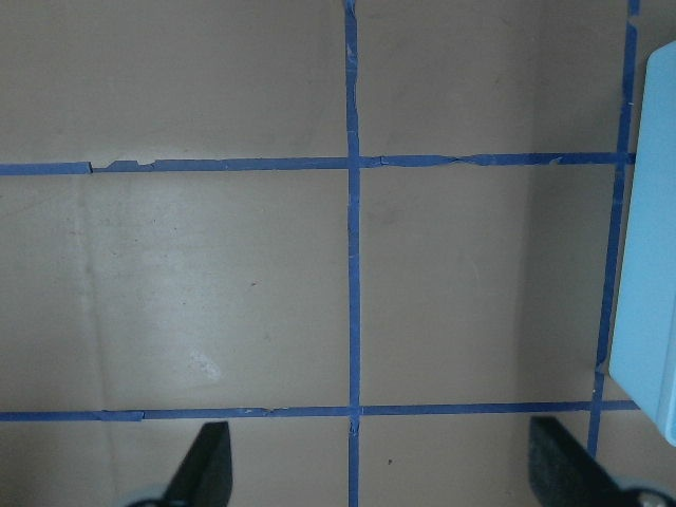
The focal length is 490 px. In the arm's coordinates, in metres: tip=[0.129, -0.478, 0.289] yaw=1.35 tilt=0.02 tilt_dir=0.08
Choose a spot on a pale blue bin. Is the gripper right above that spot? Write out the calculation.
Pale blue bin: at (644, 342)
Spot straight below the gripper: (351, 273)
Error right in the picture ≈ 0.247 m
Error up in the picture ≈ -0.058 m
Picture right, in the arm's axes = (cos(yaw), sin(yaw)) = (cos(1.35), sin(1.35)) = (0.219, 0.976)
Picture up, in the arm's axes = (-sin(yaw), cos(yaw)) = (-0.976, 0.219)
Move = error right · picture right + error up · picture up = 0.247 · (0.219, 0.976) + (-0.058) · (-0.976, 0.219) = (0.111, 0.228) m
Goal = tip + move = (0.129, -0.478) + (0.111, 0.228) = (0.240, -0.250) m
Distance to move = √(0.111² + 0.228²) = 0.254 m
Lined up (within 0.02 m)? 0.254 ≥ 0.02, so no
